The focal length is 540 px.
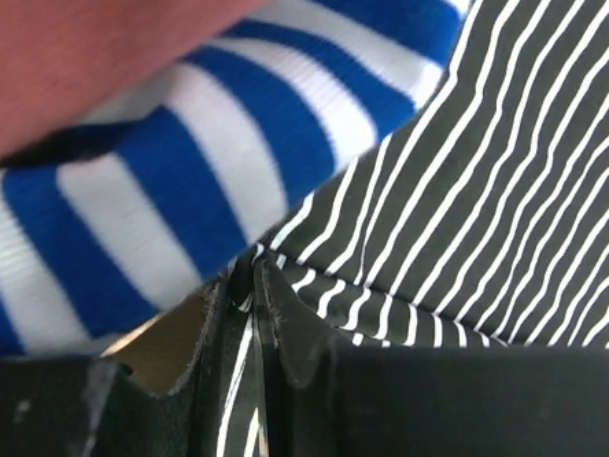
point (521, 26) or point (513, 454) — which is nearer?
point (513, 454)

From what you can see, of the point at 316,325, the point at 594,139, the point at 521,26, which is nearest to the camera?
the point at 316,325

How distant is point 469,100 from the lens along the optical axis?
0.16m

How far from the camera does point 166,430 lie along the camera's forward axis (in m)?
0.05

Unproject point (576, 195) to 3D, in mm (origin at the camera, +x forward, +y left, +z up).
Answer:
(193, -93, 12)

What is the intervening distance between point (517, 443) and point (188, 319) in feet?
0.24

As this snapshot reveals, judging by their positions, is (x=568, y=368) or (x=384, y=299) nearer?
(x=568, y=368)

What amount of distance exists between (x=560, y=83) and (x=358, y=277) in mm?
87

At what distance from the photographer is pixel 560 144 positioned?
0.18 meters

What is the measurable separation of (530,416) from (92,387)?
0.03 metres

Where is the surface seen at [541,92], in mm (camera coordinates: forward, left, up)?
(171, -73, 42)

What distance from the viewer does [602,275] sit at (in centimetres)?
21.0

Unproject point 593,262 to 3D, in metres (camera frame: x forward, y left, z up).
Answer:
(0.206, -0.105, -0.012)

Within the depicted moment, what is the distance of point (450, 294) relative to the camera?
187mm

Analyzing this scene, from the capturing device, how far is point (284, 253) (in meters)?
0.15

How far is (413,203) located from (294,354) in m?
0.10

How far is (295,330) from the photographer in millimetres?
95

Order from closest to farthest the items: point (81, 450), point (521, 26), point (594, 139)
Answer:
point (81, 450)
point (521, 26)
point (594, 139)

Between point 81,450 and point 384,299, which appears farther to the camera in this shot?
point 384,299

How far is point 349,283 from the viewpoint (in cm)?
16.8

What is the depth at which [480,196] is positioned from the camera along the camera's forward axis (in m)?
0.18

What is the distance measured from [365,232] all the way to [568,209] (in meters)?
0.08

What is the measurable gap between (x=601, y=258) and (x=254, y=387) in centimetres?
13.6
